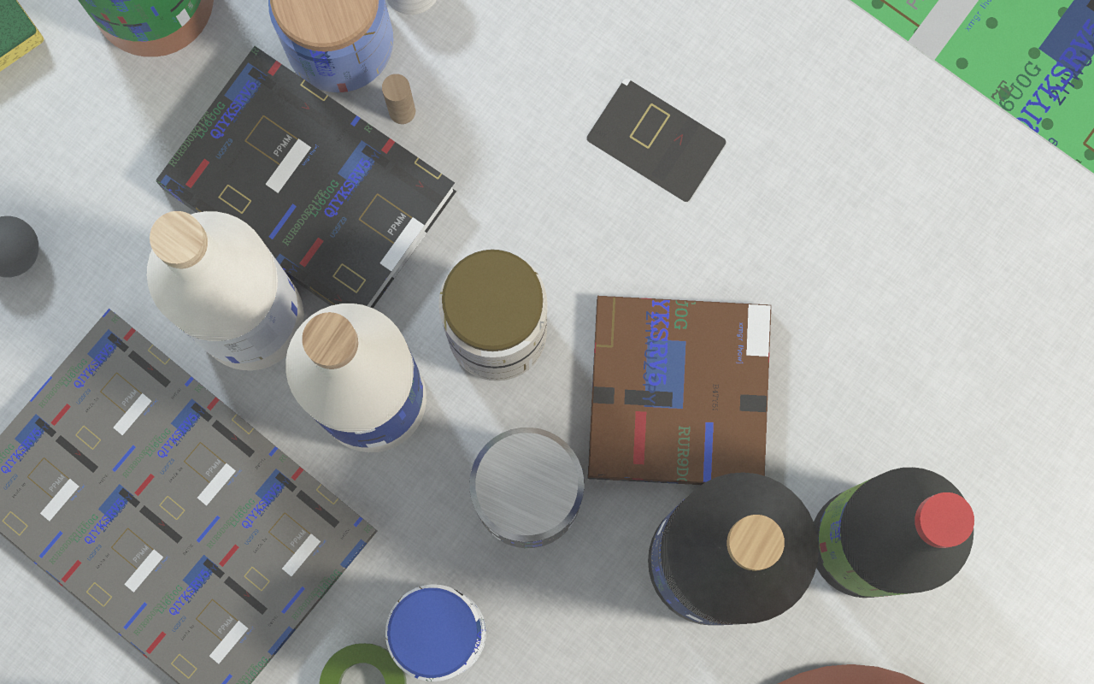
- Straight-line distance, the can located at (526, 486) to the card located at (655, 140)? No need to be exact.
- 0.3 meters
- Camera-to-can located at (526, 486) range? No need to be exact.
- 1.4 meters
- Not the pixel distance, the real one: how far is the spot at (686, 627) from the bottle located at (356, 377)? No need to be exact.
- 0.3 meters
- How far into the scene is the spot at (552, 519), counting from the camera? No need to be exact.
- 1.4 meters
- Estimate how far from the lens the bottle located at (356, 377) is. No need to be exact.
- 1.2 meters
